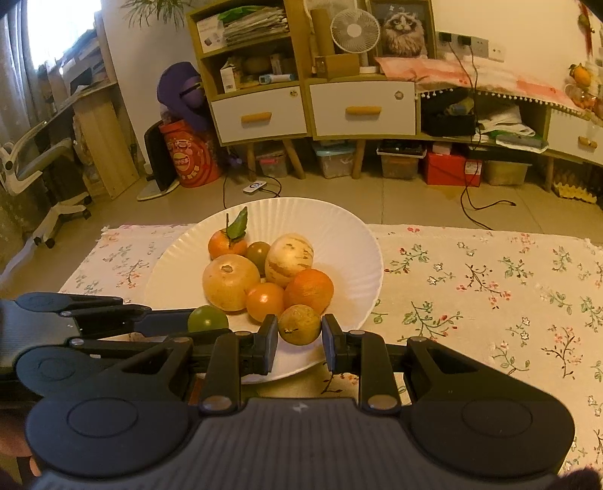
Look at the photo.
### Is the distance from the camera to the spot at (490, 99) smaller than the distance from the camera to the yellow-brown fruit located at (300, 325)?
no

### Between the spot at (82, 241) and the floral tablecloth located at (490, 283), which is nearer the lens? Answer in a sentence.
The nearer one is the floral tablecloth located at (490, 283).

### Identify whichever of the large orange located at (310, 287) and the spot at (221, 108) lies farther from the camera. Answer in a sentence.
The spot at (221, 108) is more distant.

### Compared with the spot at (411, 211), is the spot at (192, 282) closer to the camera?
yes

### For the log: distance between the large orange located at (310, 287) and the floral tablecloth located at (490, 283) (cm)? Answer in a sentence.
My estimate is 17.4 cm.

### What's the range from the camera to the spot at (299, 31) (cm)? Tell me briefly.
Depth: 74.3 cm.

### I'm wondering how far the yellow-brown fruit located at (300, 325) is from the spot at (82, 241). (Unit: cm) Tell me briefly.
Just about 153.2 cm.

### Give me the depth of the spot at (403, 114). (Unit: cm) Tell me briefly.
82.1 cm from the camera.

